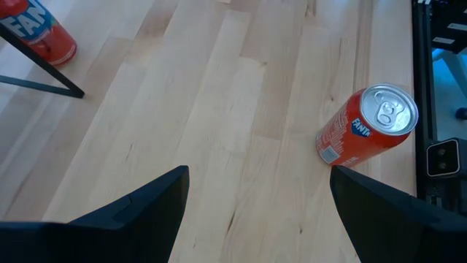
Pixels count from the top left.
Prompt: If the black frame rail at pixel (75, 92) were pushed directly away from the centre of the photo, which way would it move in the image, right or left?
(1) right
(2) left
Response: (2) left

Prompt: If the photo is rotated 90 degrees clockwise, which ends up farther left: the black frame rail at pixel (75, 92) or the red Fanta can at pixel (26, 18)?
(1) the red Fanta can
(2) the black frame rail
Response: (2) the black frame rail

Prompt: If the gripper must move toward the black frame rail at pixel (75, 92), should it shift left or right in the camera image?
(1) left
(2) right
Response: (1) left

